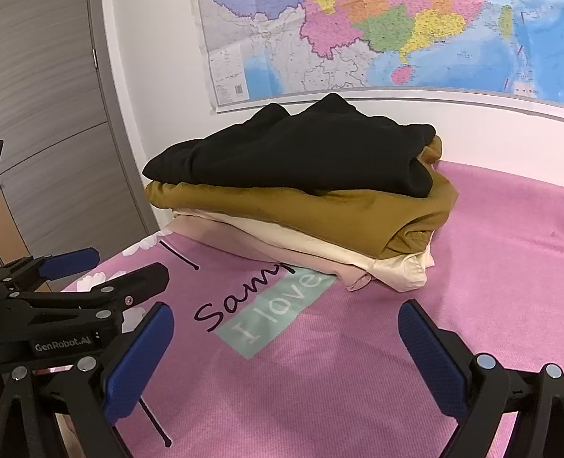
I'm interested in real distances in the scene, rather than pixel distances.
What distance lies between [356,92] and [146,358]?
0.458 m

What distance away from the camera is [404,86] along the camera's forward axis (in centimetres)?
35.2

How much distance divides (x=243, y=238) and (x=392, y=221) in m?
0.170

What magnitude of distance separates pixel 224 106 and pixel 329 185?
1.762ft

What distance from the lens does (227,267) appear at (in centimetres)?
31.6

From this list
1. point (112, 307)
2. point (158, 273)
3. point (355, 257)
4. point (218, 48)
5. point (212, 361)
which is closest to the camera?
point (112, 307)

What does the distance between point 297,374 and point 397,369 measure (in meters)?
0.072

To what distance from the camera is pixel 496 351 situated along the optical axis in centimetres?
14.7

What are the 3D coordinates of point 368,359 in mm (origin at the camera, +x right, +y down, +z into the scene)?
(62, 95, 180)

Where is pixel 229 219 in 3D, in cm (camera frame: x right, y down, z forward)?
(-6.0, -1.1, 31.8)

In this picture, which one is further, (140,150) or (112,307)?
(140,150)

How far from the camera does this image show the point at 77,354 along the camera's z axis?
0.317 ft

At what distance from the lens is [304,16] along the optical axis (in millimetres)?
391

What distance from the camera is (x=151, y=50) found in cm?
79.7

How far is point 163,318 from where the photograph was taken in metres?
0.102

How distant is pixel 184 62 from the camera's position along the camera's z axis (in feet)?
2.275

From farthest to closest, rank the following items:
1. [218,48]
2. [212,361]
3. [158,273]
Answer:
1. [218,48]
2. [212,361]
3. [158,273]

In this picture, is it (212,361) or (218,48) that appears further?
(218,48)

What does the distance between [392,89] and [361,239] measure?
0.287 m

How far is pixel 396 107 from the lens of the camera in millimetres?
378

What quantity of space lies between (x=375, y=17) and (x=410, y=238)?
0.343 m

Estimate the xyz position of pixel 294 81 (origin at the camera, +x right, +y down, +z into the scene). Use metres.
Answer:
(0.023, -0.283, 0.483)

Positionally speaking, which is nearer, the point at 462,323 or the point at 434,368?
the point at 434,368
